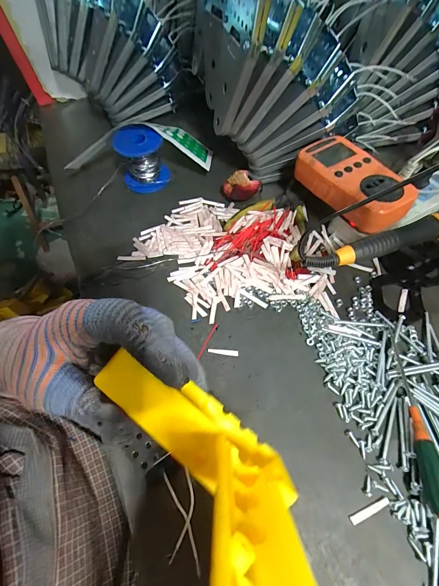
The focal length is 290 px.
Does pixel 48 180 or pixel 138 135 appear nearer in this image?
pixel 138 135

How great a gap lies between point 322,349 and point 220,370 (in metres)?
0.10

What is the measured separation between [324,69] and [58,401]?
14.65 inches

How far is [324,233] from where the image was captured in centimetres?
35.2

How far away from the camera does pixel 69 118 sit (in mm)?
543

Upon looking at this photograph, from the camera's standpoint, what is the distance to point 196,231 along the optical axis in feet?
1.18

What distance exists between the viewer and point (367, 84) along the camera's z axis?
1.174 feet

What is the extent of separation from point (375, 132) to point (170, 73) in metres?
0.32

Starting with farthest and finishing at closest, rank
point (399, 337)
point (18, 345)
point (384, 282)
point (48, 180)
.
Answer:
point (48, 180) → point (384, 282) → point (399, 337) → point (18, 345)

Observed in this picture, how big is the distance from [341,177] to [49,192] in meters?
1.58

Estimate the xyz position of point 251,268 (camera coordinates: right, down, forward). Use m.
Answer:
(0.036, -0.027, 0.324)

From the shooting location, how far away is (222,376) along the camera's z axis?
10.92 inches

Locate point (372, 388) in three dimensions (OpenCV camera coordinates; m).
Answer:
(0.139, 0.087, 0.267)

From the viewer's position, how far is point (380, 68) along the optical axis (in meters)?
0.34

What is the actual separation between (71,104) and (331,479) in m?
0.66

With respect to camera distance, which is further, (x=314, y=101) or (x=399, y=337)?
(x=314, y=101)

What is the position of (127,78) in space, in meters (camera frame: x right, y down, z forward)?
(-0.135, -0.314, 0.429)

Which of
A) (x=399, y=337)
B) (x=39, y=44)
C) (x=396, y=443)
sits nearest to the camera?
(x=396, y=443)

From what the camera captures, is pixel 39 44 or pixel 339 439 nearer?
pixel 339 439

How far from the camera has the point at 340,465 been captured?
240mm

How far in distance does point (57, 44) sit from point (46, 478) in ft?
1.72

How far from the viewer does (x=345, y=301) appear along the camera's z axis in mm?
311

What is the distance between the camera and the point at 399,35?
0.32 m
